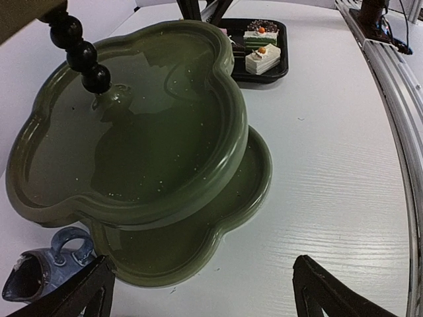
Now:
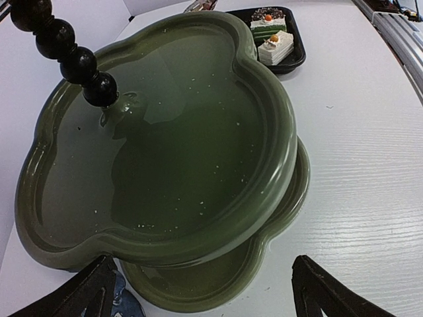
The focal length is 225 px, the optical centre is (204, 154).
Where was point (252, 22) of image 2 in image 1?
[246, 32]
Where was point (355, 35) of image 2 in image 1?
[342, 58]
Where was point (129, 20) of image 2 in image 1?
[134, 10]
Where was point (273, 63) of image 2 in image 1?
[258, 72]
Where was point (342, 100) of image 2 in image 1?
[313, 114]
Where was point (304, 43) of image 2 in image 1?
[289, 58]
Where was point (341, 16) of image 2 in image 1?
[333, 38]
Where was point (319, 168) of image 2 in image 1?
[280, 170]
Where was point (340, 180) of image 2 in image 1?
[298, 184]
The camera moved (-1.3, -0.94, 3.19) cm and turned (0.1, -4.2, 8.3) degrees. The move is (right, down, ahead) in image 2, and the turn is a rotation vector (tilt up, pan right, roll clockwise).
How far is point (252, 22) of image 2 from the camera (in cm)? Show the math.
In image 1: (246, 32)
Lens distortion: too large to triangulate
Estimated depth: about 36.6 cm
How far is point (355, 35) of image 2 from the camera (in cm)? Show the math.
In image 1: (342, 58)
Lens distortion: too large to triangulate
Estimated depth: about 32.9 cm
